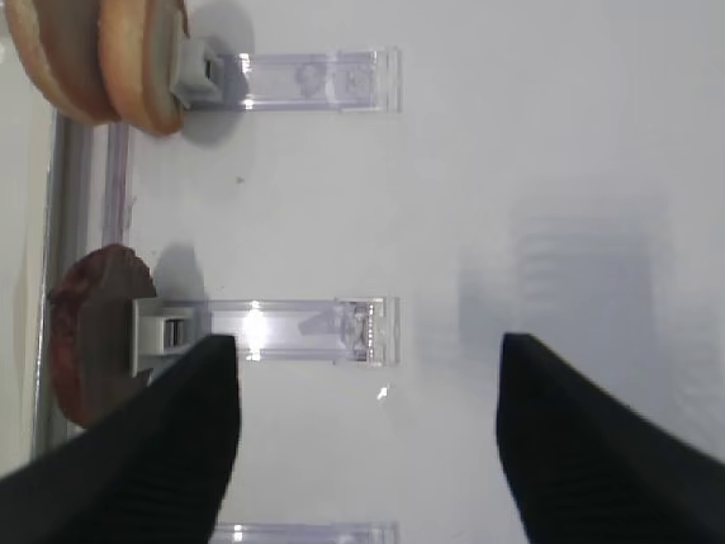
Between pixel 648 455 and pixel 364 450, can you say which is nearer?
pixel 648 455

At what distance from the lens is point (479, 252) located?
359 mm

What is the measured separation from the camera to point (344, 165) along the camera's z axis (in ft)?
1.206

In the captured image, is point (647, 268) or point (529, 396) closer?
point (529, 396)

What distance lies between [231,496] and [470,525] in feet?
0.452

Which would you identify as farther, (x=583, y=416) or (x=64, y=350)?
(x=64, y=350)

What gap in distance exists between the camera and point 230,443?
0.381 ft

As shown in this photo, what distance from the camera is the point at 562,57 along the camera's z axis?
1.176 feet

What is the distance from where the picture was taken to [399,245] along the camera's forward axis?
363 mm

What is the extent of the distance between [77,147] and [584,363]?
327 mm

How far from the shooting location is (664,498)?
0.216 feet

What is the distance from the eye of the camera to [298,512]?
14.31 inches

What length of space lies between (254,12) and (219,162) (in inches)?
3.76

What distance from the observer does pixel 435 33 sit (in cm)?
36.5

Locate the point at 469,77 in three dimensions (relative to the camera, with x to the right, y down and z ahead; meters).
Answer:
(0.064, -0.115, 0.363)

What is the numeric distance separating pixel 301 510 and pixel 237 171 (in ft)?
0.661

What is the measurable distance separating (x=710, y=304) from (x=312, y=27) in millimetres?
281

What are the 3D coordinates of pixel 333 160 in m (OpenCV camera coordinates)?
(-0.017, -0.067, 0.368)

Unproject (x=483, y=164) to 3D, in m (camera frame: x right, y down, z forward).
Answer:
(0.071, -0.063, 0.360)

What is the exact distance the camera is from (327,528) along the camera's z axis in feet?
1.187

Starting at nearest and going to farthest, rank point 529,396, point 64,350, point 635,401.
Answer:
point 529,396 → point 64,350 → point 635,401

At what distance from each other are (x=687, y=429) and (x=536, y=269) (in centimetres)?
11.9

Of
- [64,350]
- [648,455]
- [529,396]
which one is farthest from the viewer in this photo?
[64,350]
